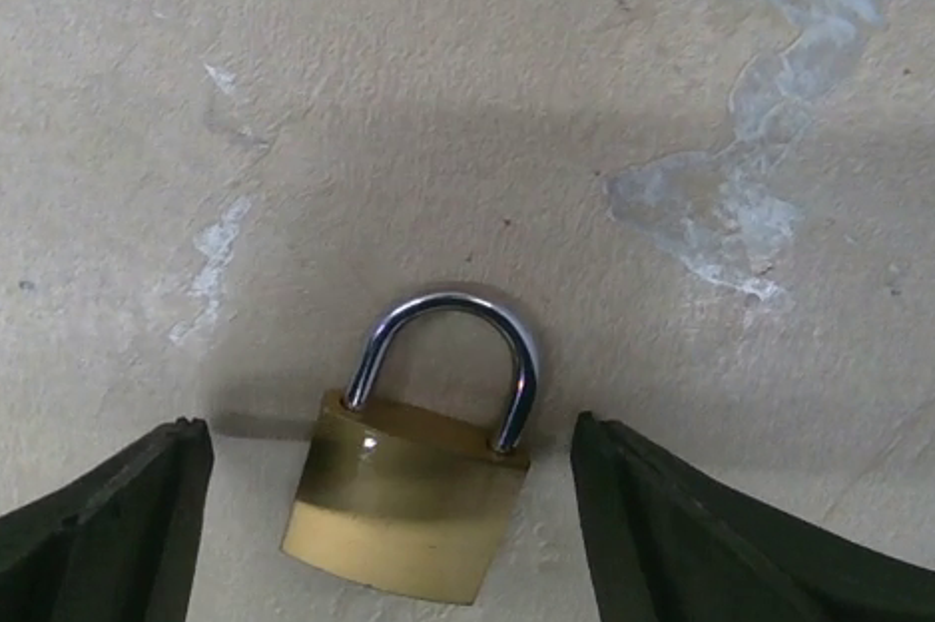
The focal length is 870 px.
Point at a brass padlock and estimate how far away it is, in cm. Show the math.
Position in the image: (415, 473)
Edge pixels: (378, 586), (469, 293)
Apparent size = sqrt((469 - 378)^2 + (586 - 293)^2) = 307 px
Actual size: about 5.4 cm
Depth = focal length * actual size / apparent size = 870 * 5.4 / 307 = 15.3 cm
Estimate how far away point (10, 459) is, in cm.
16.6
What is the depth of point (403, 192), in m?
0.141
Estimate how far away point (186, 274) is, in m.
0.149
